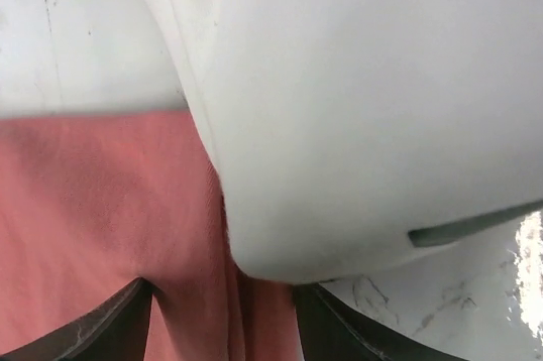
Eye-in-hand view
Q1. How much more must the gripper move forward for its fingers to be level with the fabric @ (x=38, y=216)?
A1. 0.045 m

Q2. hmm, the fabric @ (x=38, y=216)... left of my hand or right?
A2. left

